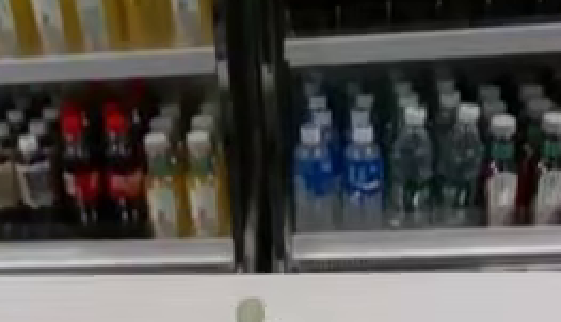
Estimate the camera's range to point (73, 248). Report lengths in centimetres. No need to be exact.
Roughly 116cm from the viewpoint.
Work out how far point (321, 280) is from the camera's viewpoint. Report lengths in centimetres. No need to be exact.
It's 40cm away.
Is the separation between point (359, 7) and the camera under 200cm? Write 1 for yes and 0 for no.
1
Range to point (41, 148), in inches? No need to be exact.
Maybe 47in.
